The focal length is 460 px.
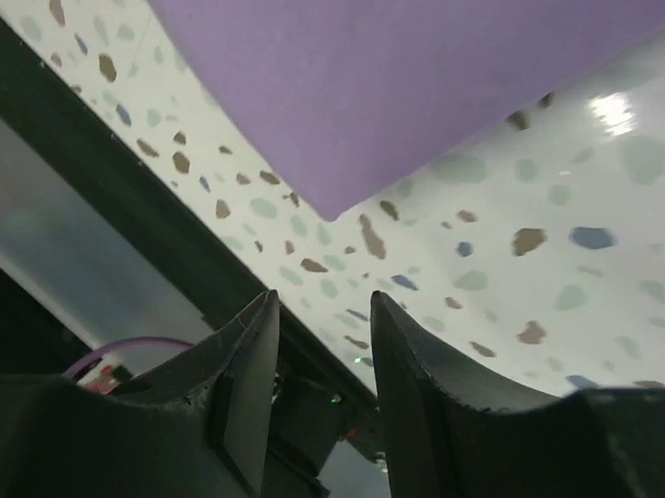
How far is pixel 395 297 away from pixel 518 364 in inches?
3.13

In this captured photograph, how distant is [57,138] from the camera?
1.164 feet

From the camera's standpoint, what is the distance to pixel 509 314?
0.238 m

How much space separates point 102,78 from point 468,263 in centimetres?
24.9

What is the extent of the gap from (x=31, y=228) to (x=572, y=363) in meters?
0.567

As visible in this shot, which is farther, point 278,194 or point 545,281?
point 278,194

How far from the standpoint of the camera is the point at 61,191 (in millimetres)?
415

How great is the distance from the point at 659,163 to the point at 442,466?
0.148 m

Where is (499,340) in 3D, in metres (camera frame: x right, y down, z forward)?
(0.094, 0.051, 0.255)

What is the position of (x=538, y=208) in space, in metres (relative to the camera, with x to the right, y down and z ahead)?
(0.086, -0.017, 0.190)

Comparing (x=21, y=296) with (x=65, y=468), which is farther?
(x=21, y=296)

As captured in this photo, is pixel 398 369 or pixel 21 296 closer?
pixel 398 369

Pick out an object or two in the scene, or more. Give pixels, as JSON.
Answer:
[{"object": "shirt", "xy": [411, 67]}]

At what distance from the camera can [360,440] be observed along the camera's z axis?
0.413 metres

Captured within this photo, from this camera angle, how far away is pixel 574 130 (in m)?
0.163

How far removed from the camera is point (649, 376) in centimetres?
21.8

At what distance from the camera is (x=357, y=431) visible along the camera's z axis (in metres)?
0.405

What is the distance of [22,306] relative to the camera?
87.0 centimetres
